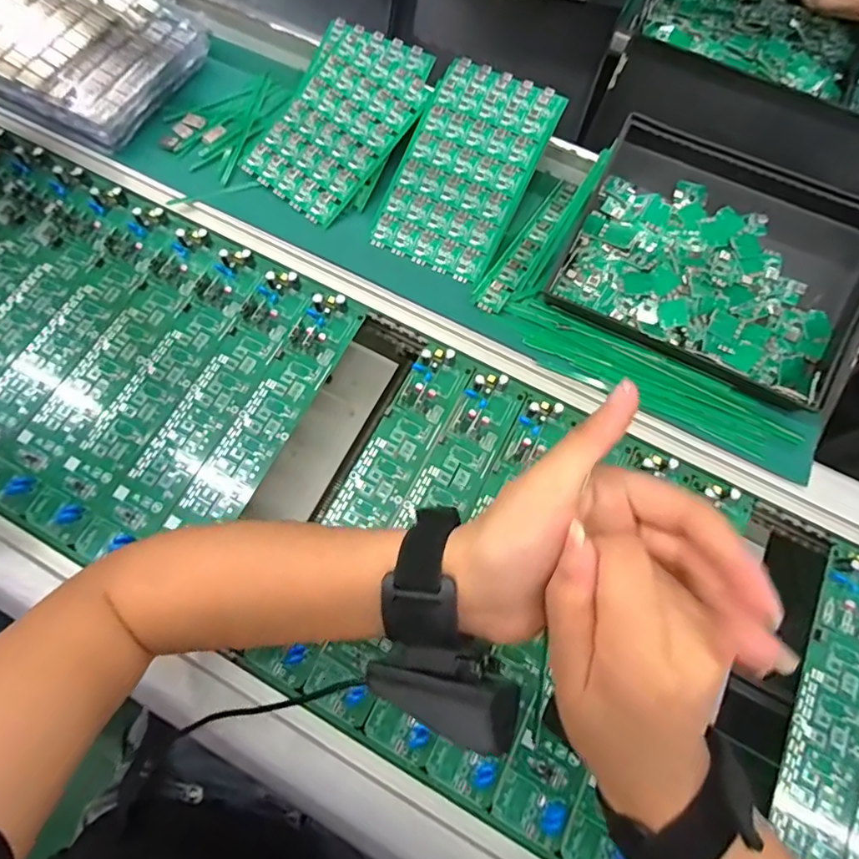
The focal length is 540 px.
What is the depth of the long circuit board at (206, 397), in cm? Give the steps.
Opposite edges: (296, 274), (84, 562)
True span ≈ 29.0 cm
Span in pixels = sqrt((296 - 84)^2 + (562 - 274)^2) = 358 px
Distance from the camera = focal length * true span / span in pixels = 540 * 29.0 / 358 = 43.7 cm
